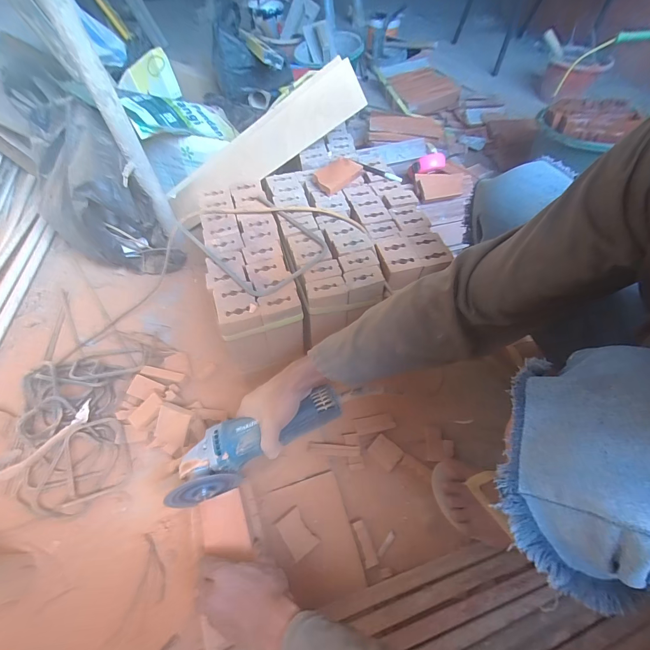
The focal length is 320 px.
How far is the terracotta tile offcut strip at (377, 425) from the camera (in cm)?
61.0
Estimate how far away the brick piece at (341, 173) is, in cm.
66.3
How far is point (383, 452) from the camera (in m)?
0.572
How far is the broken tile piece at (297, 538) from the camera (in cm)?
50.8
